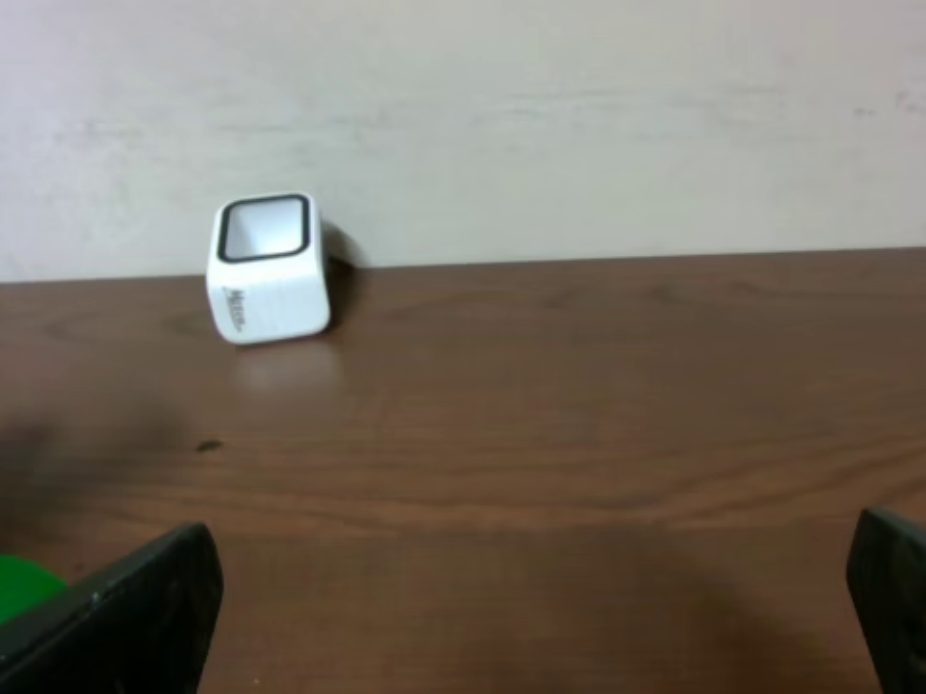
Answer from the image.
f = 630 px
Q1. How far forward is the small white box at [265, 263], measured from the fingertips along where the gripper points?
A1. 38.1 centimetres

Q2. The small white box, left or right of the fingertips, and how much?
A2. 19.7 centimetres left

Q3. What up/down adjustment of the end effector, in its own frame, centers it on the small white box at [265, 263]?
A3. 6.8 centimetres down

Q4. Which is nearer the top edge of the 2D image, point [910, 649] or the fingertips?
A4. the fingertips

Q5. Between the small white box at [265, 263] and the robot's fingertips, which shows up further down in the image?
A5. the robot's fingertips

